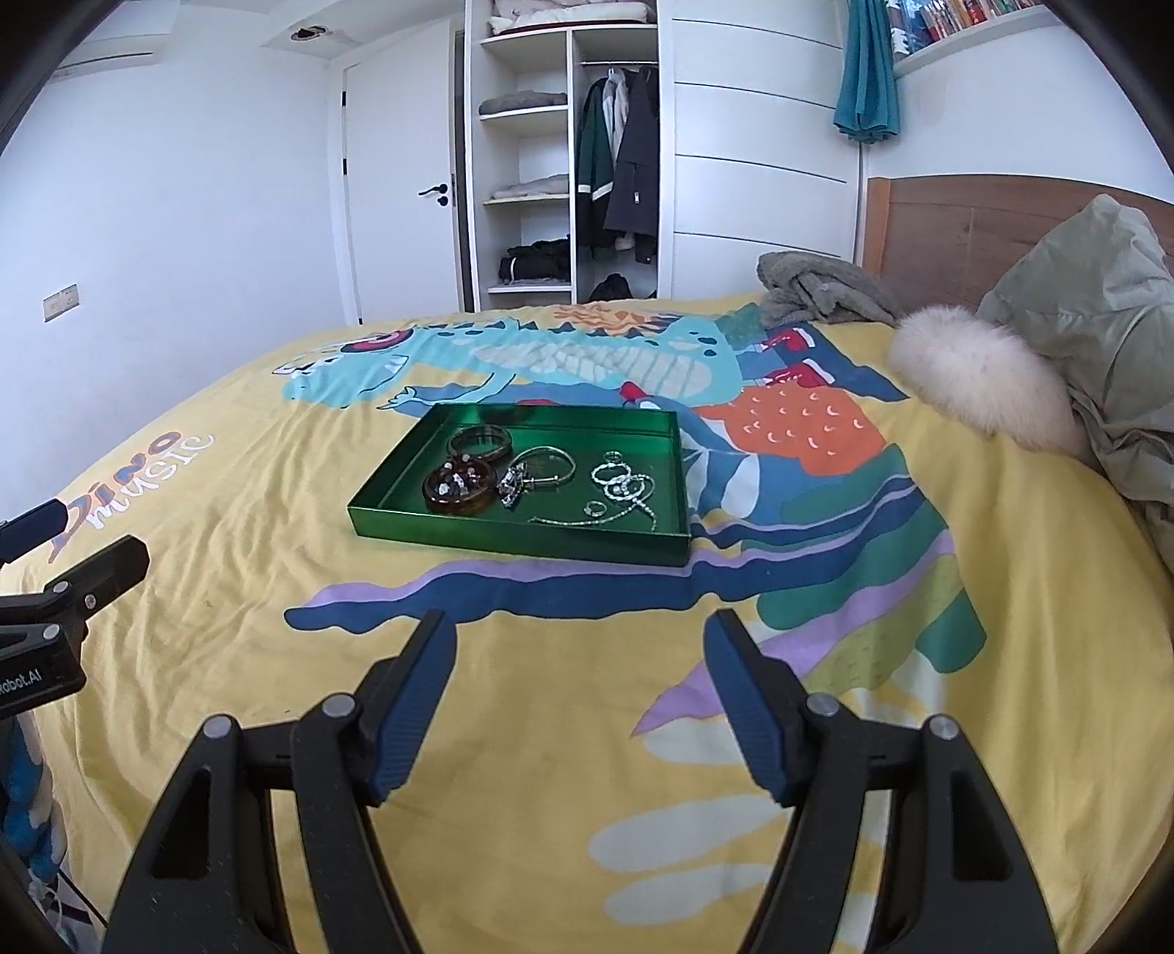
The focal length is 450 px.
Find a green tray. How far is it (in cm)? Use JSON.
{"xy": [625, 541], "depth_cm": 34.6}
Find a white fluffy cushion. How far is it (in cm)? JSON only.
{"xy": [955, 346], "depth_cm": 34.9}
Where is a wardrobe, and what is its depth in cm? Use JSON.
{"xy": [760, 173], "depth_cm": 117.3}
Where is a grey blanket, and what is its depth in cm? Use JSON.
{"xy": [808, 286], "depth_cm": 72.4}
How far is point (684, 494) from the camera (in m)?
0.381
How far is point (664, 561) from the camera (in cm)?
35.0
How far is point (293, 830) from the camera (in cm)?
16.8
